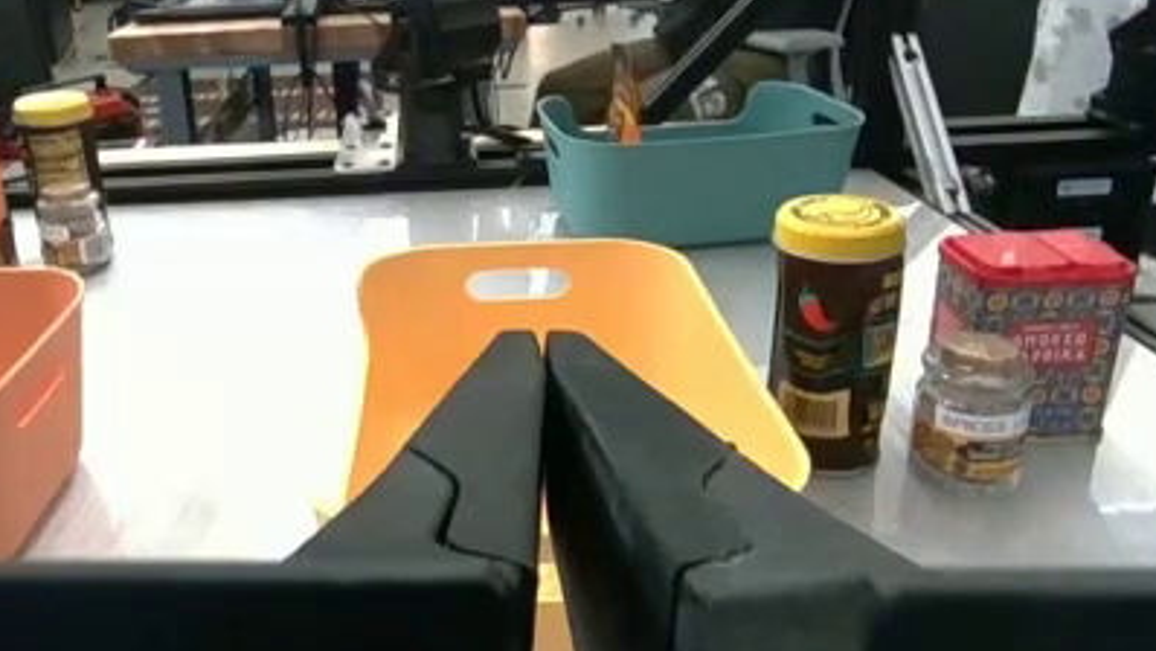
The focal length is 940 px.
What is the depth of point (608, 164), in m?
0.59
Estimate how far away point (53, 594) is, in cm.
3.4
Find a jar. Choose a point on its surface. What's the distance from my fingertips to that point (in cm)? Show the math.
Where the fingertips would meet: at (549, 380), depth ≈ 11.0 cm
Jar: at (974, 367), depth ≈ 36.0 cm
Forward = object depth − fingertip depth = 36.0 − 11.0 = 25.0 cm
Right of the fingertips ≈ 18.7 cm
Down from the fingertips ≈ 4.0 cm
Distance = √(forward² + right² + down²) = √(25.0² + 18.7² + 4.0²) = 31.5 cm
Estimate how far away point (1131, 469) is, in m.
0.39
